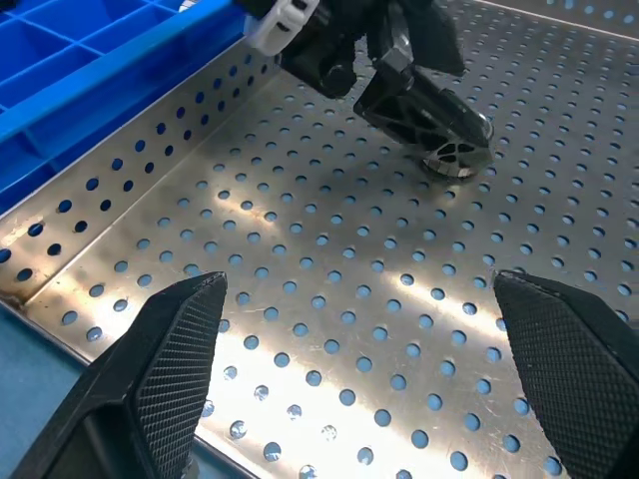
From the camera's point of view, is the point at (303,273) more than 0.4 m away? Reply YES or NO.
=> NO
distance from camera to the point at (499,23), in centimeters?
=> Around 34.8 cm
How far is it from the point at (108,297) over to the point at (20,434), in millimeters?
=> Around 63 mm
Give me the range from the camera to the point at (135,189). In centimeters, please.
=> Around 21.4 cm
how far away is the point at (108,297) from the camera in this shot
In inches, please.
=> Around 7.3 in
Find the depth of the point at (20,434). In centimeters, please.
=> Around 16.1 cm
